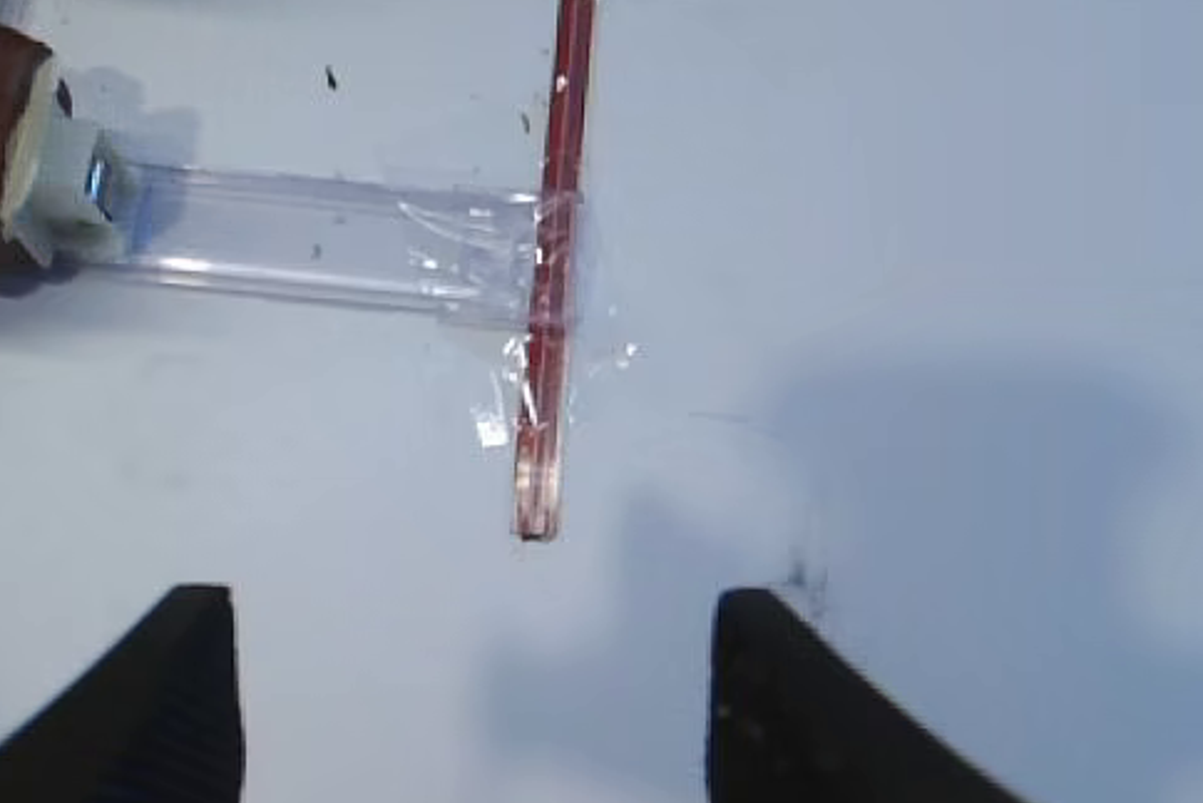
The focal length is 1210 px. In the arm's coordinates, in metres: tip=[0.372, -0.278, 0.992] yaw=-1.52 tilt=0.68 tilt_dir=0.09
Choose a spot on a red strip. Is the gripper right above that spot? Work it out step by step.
Red strip: pixel (538, 446)
Spot straight below the gripper: (489, 703)
Offset right in the picture ≈ 0.013 m
Offset up in the picture ≈ 0.065 m
Picture right, in the arm's axes = (cos(yaw), sin(yaw)) = (cos(-1.52), sin(-1.52)) = (0.051, -0.999)
Picture up, in the arm's axes = (-sin(yaw), cos(yaw)) = (0.999, 0.051)
Move = offset right * picture right + offset up * picture up = 0.013 * (0.051, -0.999) + 0.065 * (0.999, 0.051) = (0.066, -0.010) m
Goal = tip + move = (0.372, -0.278) + (0.066, -0.010) = (0.438, -0.288) m
Distance to move = sqrt(0.066^2 + (-0.010)^2) = 0.067 m
Lined up (within 0.02 m)? 0.067 >= 0.02, so no
